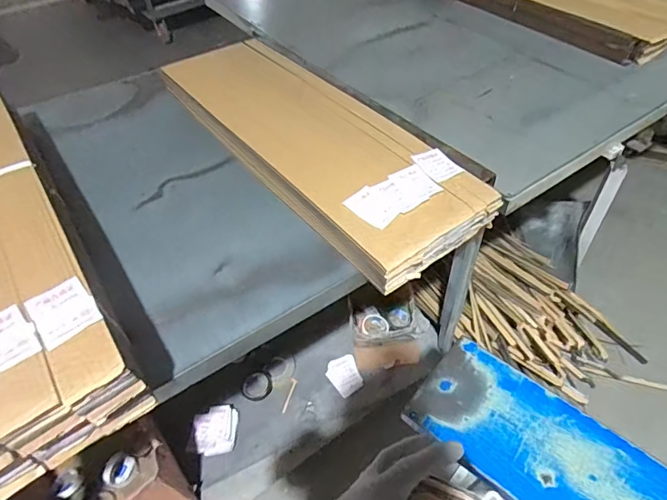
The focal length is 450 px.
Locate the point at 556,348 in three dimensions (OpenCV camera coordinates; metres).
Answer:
(0.766, 0.339, 1.498)

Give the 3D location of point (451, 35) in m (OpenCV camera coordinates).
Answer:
(0.422, -0.767, 1.585)

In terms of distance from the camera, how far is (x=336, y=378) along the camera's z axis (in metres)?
1.48

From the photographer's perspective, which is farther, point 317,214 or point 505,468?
point 317,214

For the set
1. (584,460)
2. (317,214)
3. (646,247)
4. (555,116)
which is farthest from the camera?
(646,247)

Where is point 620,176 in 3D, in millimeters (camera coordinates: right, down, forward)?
(953, -245, 1432)

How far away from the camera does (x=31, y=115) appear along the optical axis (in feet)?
4.47

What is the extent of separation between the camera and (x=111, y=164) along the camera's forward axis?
1.30 meters

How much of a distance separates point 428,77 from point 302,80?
41.6cm

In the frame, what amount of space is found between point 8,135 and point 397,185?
111.0 centimetres

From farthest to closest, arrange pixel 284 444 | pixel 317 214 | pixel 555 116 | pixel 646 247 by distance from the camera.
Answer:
pixel 646 247
pixel 284 444
pixel 555 116
pixel 317 214

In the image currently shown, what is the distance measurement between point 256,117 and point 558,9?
111.5cm

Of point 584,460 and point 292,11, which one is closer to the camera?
point 584,460

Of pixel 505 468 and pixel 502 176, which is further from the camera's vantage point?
pixel 502 176

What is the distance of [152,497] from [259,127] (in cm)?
92.1

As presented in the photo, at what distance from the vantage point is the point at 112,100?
4.761 feet

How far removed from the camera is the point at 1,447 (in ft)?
1.97

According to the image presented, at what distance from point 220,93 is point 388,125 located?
0.46 metres

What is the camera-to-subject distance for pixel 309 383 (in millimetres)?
1487

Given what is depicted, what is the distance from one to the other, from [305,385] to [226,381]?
0.809ft

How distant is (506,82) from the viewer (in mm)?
1325

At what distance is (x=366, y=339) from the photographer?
55.49 inches

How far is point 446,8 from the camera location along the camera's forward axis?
1736mm
